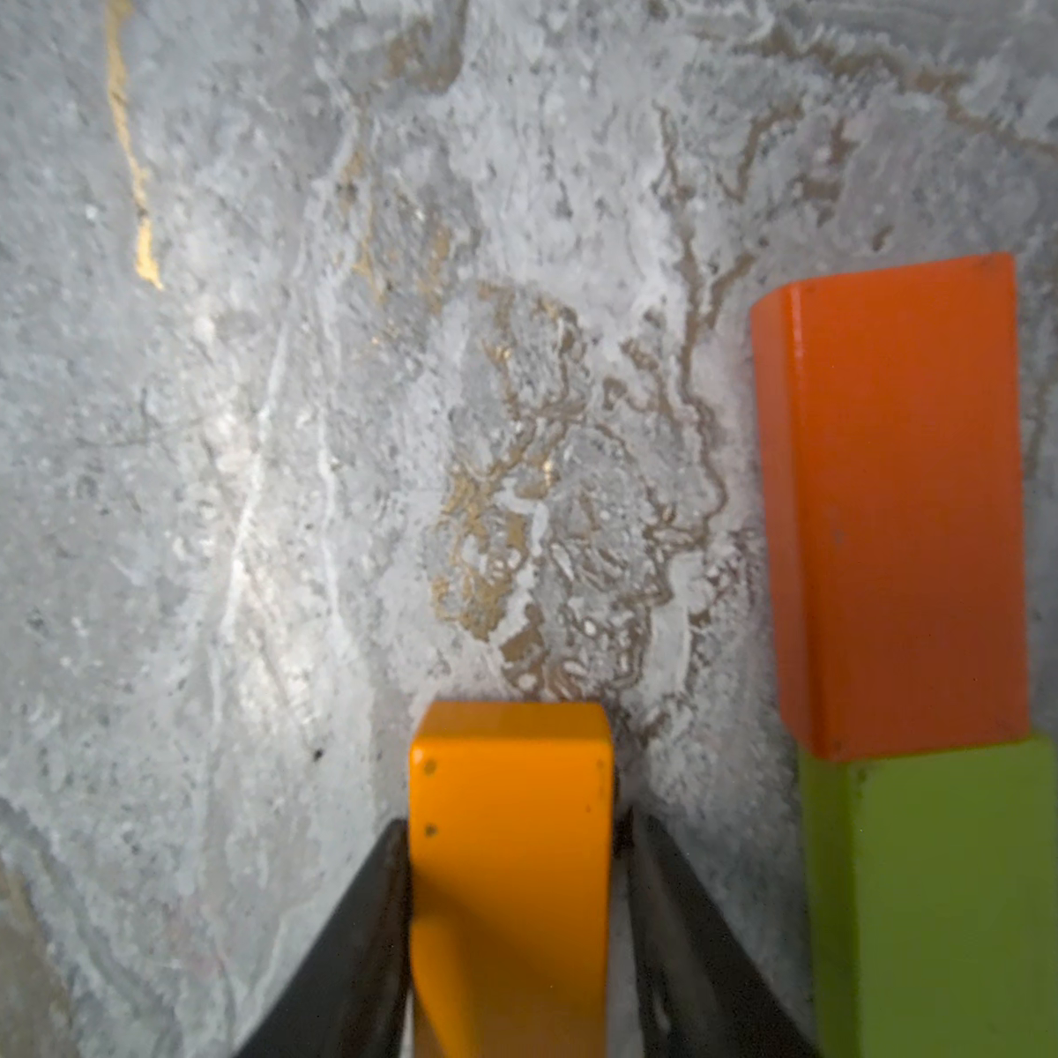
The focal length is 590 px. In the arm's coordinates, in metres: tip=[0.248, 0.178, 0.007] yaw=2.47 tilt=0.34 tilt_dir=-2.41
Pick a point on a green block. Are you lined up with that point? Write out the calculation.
Green block: at (934, 831)
Spot straight below the gripper: (532, 854)
Gap right in the image ≈ 0.054 m
Gap up in the image ≈ 0.014 m
Image right, in the arm's axes = (cos(yaw), sin(yaw)) = (cos(2.47), sin(2.47)) = (-0.783, 0.622)
Image up, in the arm's axes = (-sin(yaw), cos(yaw)) = (-0.622, -0.783)
Move = gap right * image right + gap up * image up = 0.054 * (-0.783, 0.622) + 0.014 * (-0.622, -0.783) = (-0.051, 0.023) m
Goal = tip + move = (0.248, 0.178) + (-0.051, 0.023) = (0.197, 0.201) m
Length of the move = sqrt((-0.051)^2 + 0.023^2) = 0.056 m
Lined up (within 0.02 m)? 0.056 >= 0.02, so no
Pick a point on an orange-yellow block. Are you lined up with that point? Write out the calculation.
Orange-yellow block: at (510, 765)
Spot straight below the gripper: (532, 854)
Gap right in the image ≈ -0.003 m
Gap up in the image ≈ 0.022 m
Image right, in the arm's axes = (cos(yaw), sin(yaw)) = (cos(2.47), sin(2.47)) = (-0.783, 0.622)
Image up, in the arm's axes = (-sin(yaw), cos(yaw)) = (-0.622, -0.783)
Move = gap right * image right + gap up * image up = -0.003 * (-0.783, 0.622) + 0.022 * (-0.622, -0.783) = (-0.011, -0.019) m
Goal = tip + move = (0.248, 0.178) + (-0.011, -0.019) = (0.237, 0.159) m
Length of the move = sqrt((-0.011)^2 + (-0.019)^2) = 0.022 m
Lined up (within 0.02 m)? 0.022 >= 0.02, so no
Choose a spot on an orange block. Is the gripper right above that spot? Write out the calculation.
Orange block: at (886, 354)
Spot straight below the gripper: (532, 854)
Gap right in the image ≈ 0.043 m
Gap up in the image ≈ 0.073 m
Image right, in the arm's axes = (cos(yaw), sin(yaw)) = (cos(2.47), sin(2.47)) = (-0.783, 0.622)
Image up, in the arm's axes = (-sin(yaw), cos(yaw)) = (-0.622, -0.783)
Move = gap right * image right + gap up * image up = 0.043 * (-0.783, 0.622) + 0.073 * (-0.622, -0.783) = (-0.079, -0.030) m
Goal = tip + move = (0.248, 0.178) + (-0.079, -0.030) = (0.169, 0.148) m
Length of the move = sqrt((-0.079)^2 + (-0.030)^2) = 0.085 m
Lined up (within 0.02 m)? 0.085 >= 0.02, so no
